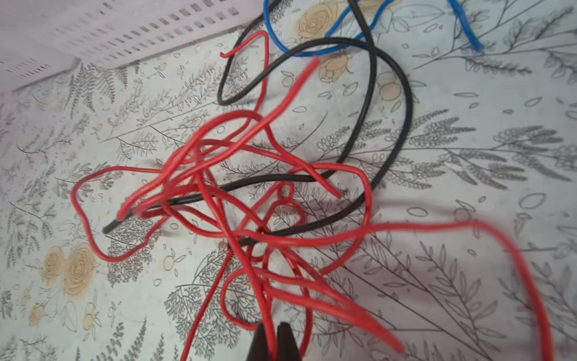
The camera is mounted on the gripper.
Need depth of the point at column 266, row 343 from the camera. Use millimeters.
80

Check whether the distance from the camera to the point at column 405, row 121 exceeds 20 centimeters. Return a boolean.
False

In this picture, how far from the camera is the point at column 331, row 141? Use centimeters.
15

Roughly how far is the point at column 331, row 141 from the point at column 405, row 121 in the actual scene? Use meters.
0.04

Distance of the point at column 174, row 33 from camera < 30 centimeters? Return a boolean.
True

